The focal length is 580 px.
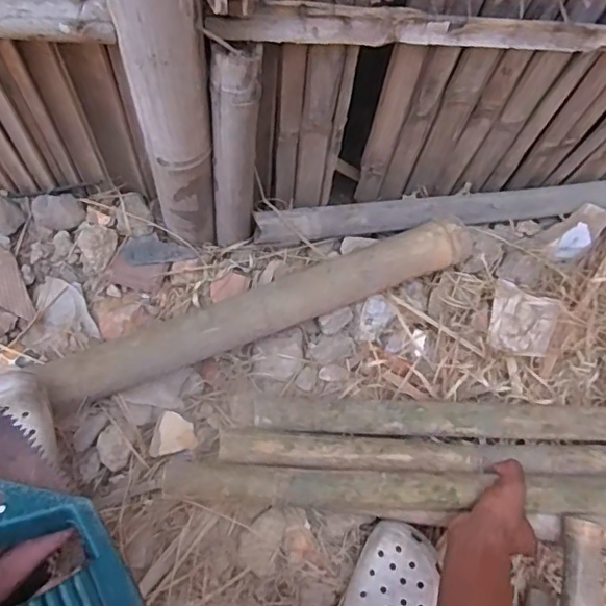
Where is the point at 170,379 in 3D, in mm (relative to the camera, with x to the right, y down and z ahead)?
(-177, 99, 754)

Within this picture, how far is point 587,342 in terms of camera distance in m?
0.780

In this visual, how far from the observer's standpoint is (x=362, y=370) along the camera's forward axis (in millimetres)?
800

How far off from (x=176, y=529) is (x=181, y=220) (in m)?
0.391

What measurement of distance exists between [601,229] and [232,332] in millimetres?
544

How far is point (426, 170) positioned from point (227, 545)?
21.76 inches

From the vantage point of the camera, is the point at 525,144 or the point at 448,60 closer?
the point at 448,60

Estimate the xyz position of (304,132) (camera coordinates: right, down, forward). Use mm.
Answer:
(-1, -203, 683)

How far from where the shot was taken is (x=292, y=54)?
1.876ft

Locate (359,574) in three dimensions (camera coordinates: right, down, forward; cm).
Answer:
(6.1, 31.0, 69.9)

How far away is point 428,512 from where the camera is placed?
0.679 metres

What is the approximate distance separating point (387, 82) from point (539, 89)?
7.11 inches

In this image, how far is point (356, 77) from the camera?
0.600 metres

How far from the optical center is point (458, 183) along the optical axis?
2.788 ft

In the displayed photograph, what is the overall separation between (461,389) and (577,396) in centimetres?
15.0

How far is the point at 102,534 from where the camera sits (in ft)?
0.857

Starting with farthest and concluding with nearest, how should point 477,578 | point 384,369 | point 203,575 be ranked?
1. point 384,369
2. point 203,575
3. point 477,578

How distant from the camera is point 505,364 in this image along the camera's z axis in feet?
2.625

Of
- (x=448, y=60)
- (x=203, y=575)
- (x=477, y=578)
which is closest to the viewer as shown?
(x=477, y=578)

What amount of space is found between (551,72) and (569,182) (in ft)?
0.855

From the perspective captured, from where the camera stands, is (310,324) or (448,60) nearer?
(448,60)

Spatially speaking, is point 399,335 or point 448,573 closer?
point 448,573

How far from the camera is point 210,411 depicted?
0.778 m
